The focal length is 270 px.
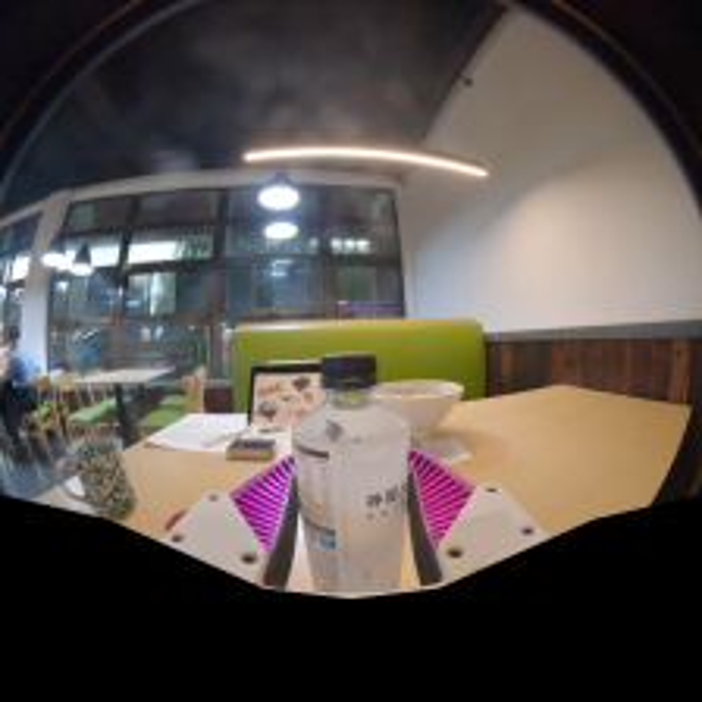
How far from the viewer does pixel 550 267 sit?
1086 mm

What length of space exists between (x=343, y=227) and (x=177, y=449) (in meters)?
3.044

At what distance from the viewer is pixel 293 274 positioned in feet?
9.469

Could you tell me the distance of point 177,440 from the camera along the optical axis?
484mm

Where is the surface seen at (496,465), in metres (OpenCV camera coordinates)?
(0.220, 0.177, 0.349)

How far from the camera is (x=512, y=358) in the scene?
3.748ft

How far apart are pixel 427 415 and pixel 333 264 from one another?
9.061 feet

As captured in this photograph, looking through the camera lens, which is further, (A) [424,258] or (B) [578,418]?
(A) [424,258]

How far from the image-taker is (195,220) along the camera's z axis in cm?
259.5

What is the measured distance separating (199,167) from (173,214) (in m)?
0.666

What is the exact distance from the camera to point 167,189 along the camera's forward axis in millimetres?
2333

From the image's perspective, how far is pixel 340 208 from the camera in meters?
2.980

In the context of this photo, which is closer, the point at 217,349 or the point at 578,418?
the point at 578,418

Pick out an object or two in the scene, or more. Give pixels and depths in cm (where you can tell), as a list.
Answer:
- white paper (195, 434): 54.2 cm
- white bowl (418, 402): 44.0 cm
- clear plastic water bottle (352, 487)
- light wooden table (565, 440): 37.3 cm

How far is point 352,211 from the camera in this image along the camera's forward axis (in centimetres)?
301.3

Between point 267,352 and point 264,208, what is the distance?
7.799ft

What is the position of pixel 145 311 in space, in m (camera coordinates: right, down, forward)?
(-2.421, -0.440, 2.493)

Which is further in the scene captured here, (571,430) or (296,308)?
(296,308)
